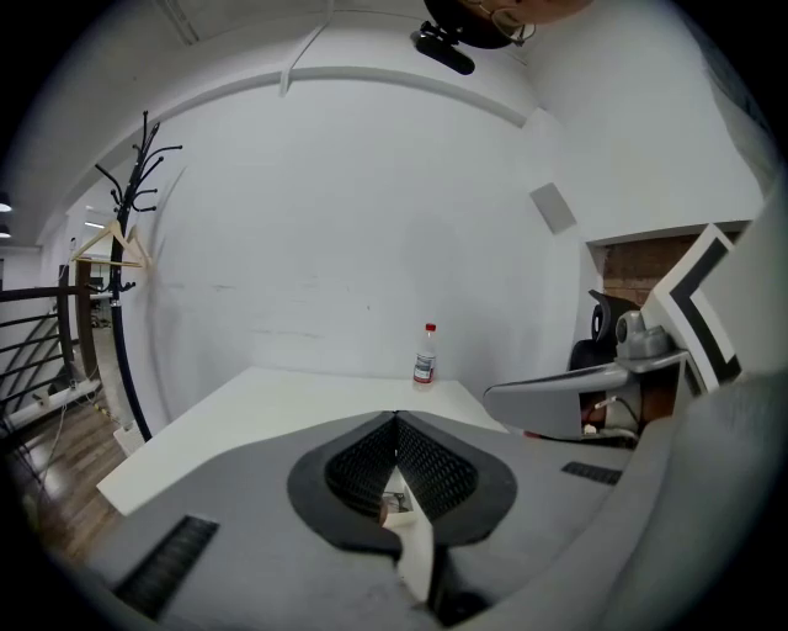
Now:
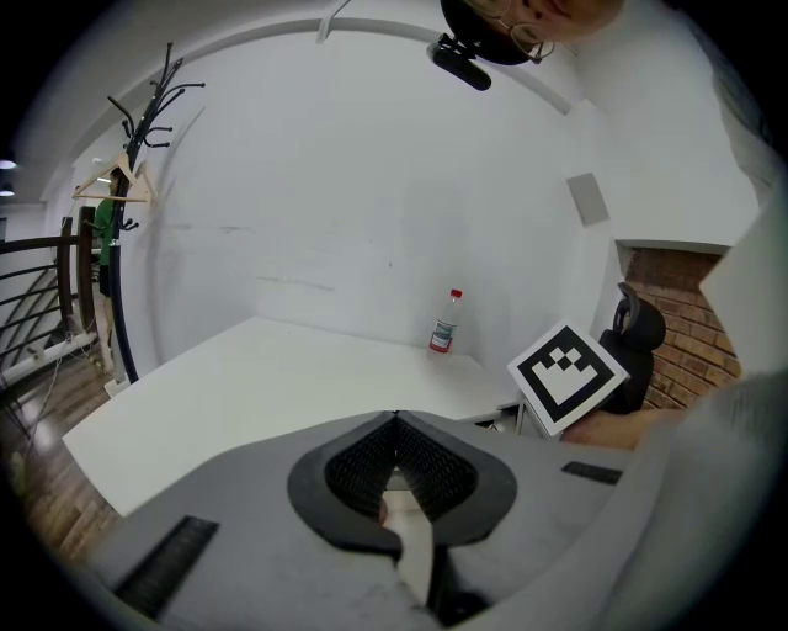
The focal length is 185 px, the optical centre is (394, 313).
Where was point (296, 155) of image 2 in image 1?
[272, 215]
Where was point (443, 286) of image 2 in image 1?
[421, 320]
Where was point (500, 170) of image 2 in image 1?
[461, 201]
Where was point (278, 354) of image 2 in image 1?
[275, 402]
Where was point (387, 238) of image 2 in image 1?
[362, 284]
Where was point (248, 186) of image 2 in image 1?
[232, 247]
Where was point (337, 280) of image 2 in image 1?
[322, 327]
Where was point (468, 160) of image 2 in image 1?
[429, 198]
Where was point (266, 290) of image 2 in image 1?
[259, 341]
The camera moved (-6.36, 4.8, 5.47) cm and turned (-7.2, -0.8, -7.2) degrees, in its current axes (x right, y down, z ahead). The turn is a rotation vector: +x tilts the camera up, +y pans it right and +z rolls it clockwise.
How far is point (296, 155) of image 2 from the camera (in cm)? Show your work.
In image 1: (272, 215)
Lens distortion: too large to triangulate
Depth by eye ≈ 48.2 cm
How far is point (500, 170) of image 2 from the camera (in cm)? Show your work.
In image 1: (461, 201)
Lens distortion: too large to triangulate
Depth by eye ≈ 55.4 cm
